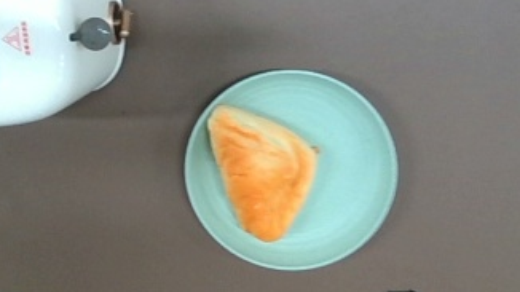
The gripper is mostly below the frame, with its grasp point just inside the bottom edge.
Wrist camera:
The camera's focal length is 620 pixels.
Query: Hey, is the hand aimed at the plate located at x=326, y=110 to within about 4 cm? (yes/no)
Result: No.
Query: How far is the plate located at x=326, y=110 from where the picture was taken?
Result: Approximately 58.4 cm.
